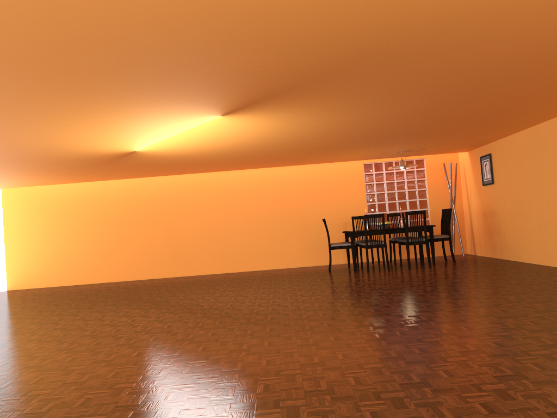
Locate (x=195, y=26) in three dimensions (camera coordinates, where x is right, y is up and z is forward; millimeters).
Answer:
(-393, 865, 2287)

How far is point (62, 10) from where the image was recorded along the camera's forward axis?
202 centimetres

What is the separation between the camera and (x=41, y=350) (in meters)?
3.39

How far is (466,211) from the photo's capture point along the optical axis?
27.1ft

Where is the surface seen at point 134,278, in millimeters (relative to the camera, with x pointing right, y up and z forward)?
(-2497, -1208, 8340)

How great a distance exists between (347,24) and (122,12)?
42.1 inches

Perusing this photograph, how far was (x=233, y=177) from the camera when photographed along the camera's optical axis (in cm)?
840

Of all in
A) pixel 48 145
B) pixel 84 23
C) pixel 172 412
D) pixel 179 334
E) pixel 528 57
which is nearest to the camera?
pixel 172 412

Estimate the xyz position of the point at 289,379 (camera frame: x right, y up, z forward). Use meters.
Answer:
(0.05, -0.82, 2.32)

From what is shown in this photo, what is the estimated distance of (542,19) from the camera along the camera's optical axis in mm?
2539

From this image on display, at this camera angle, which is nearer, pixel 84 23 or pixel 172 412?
pixel 172 412

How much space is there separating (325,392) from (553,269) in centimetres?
452

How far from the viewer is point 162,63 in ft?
9.03

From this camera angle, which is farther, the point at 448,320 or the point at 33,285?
the point at 33,285

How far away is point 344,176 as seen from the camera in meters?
8.39

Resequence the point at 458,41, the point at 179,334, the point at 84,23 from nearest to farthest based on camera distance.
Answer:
1. the point at 84,23
2. the point at 458,41
3. the point at 179,334

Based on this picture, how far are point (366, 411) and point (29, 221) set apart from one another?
804 centimetres

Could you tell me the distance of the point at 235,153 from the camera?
6224 millimetres

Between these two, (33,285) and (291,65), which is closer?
(291,65)

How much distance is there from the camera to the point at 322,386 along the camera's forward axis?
2186 mm

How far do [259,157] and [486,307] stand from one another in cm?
384

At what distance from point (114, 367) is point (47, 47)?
1776mm

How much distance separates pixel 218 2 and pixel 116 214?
6881 mm
